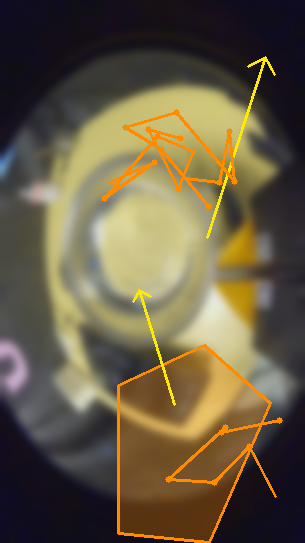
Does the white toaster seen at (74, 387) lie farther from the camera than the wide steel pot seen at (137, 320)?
Yep
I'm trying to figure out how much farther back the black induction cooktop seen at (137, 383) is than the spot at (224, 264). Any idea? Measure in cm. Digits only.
13.0
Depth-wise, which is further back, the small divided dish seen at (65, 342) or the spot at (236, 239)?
small divided dish seen at (65, 342)
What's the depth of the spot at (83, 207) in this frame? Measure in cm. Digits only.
20.6
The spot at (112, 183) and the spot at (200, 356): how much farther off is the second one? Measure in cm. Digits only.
4.1
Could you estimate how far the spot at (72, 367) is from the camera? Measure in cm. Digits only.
49.7
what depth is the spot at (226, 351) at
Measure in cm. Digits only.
21.1
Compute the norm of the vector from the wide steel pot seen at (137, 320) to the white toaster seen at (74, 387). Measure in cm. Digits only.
55.3
